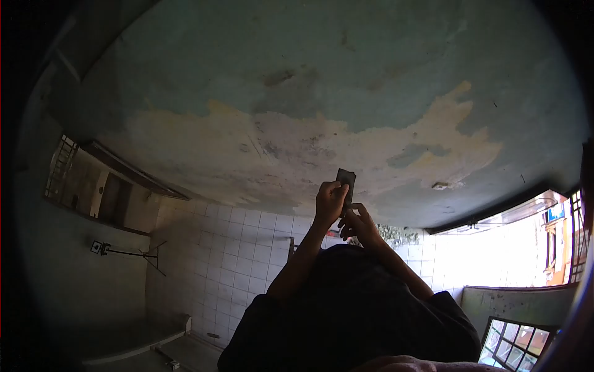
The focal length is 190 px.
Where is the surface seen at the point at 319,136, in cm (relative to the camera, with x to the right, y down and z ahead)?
(5.6, -18.7, 69.7)

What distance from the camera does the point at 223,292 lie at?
6.672ft

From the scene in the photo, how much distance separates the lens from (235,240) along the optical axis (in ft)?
7.561

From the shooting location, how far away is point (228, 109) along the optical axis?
23.74 inches

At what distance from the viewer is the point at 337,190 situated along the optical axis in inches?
20.85

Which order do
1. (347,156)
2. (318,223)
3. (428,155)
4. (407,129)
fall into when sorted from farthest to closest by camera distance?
(347,156) > (428,155) > (407,129) > (318,223)

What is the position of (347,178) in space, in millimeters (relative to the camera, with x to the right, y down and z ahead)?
(120, -23, 528)

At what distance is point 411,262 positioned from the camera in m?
1.960

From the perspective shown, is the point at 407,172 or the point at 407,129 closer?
the point at 407,129

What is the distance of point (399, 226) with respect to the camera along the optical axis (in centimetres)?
209.1

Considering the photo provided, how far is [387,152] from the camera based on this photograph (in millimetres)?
705

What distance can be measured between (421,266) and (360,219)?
2.141 metres

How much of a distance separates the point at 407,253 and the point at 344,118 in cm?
208.3

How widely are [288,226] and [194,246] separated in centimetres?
143.7

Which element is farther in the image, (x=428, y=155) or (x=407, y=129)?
(x=428, y=155)

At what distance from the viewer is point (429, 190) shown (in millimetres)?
990

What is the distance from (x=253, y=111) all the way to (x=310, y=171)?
49.7 cm

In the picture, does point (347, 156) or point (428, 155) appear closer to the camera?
point (428, 155)

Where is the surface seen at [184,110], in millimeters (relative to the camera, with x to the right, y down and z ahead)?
(-485, -303, 611)

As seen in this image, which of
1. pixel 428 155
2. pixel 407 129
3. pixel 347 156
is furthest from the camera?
pixel 347 156

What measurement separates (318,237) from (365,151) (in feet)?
1.388

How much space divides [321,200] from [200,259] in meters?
2.508

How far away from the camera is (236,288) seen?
6.683 ft
